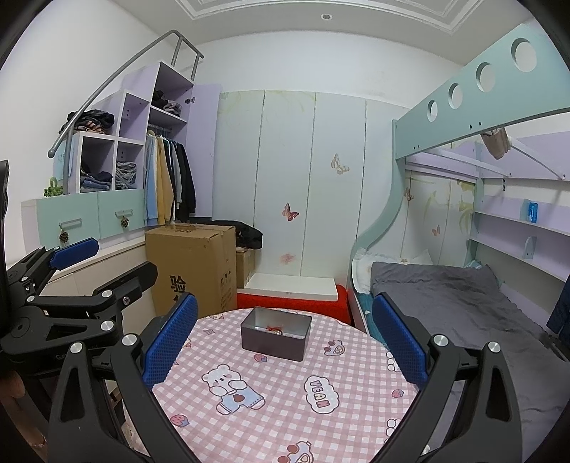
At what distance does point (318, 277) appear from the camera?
170.6cm

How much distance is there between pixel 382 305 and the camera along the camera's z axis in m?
0.100

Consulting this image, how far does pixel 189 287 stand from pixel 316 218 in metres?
1.015

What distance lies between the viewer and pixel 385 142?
1.456m

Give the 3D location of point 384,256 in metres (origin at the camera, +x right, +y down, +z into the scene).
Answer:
(0.775, 0.193, 1.579)

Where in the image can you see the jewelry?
[276, 329]

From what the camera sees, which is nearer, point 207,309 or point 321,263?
point 207,309

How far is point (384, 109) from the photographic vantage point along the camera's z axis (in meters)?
1.408

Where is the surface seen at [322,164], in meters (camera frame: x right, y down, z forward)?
(0.280, -0.497, 1.553)

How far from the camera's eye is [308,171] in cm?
157.6

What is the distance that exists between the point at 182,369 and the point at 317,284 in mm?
1300

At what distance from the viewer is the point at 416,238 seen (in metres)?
1.545

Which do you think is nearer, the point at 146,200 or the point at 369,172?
the point at 146,200

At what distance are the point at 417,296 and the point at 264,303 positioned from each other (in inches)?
38.10

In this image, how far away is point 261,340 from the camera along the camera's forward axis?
432mm

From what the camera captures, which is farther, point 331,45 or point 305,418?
point 331,45

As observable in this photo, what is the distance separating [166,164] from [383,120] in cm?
159.7

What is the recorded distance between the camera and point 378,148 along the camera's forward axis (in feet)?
4.830
